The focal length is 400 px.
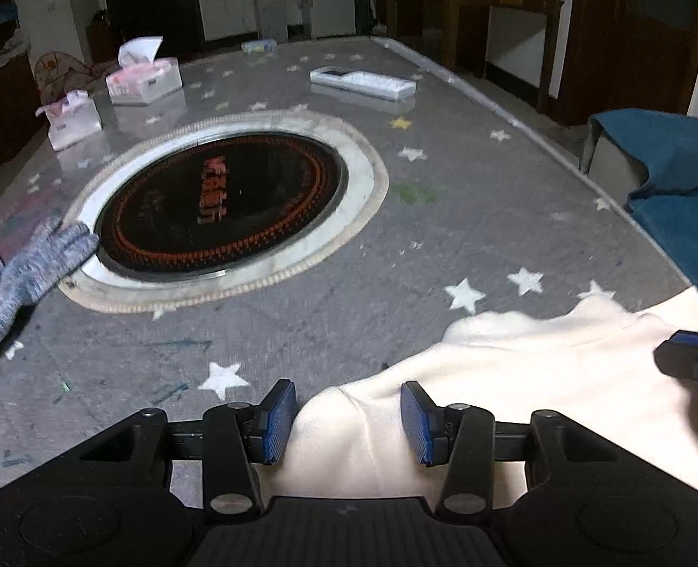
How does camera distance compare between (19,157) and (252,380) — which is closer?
(252,380)

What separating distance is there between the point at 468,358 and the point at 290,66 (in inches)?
24.44

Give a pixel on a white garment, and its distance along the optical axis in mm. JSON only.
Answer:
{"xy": [534, 388], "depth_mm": 159}

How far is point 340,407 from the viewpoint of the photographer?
13.7cm

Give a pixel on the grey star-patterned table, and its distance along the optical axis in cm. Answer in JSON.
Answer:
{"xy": [454, 237], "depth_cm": 26.8}

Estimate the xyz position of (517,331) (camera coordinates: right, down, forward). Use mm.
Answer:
(85, 24, 189)

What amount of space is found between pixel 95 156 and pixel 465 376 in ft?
1.64

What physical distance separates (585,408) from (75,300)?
1.057ft

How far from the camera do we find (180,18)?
3439 mm

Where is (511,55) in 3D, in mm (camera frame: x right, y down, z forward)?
(1109, -1566, 2240)

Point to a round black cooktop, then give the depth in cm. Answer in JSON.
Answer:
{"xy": [223, 205], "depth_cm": 31.4}

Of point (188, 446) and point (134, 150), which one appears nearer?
point (188, 446)

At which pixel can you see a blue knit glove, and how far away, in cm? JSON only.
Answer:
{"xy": [8, 286], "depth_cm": 22.9}

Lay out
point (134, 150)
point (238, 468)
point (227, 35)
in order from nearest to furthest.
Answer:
point (238, 468), point (134, 150), point (227, 35)

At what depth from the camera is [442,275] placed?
242mm

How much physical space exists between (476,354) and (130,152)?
44.8 centimetres

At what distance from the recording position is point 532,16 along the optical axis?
1.87m

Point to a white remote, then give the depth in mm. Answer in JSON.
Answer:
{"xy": [362, 83], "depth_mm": 475}

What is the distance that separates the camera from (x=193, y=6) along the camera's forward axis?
340.9 cm

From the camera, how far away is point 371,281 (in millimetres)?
241

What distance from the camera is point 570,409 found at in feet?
0.50

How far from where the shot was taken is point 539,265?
0.25 m
